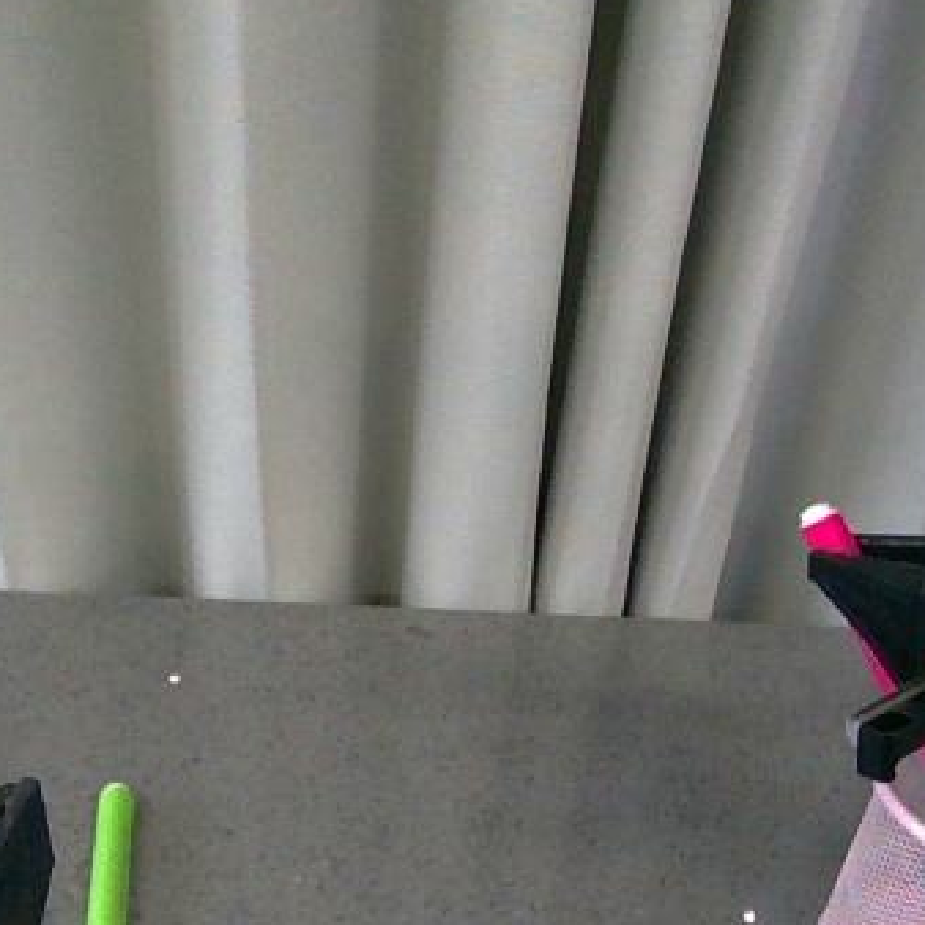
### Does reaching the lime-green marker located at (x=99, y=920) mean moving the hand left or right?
Left.

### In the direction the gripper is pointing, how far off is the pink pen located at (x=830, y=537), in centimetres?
Around 22.0 cm.

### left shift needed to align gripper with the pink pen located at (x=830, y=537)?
No.

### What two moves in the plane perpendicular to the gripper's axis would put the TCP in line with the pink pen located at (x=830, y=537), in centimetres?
Right: 12.9 cm and down: 8.1 cm.

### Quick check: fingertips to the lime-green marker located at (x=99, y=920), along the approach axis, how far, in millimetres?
Around 232 mm.

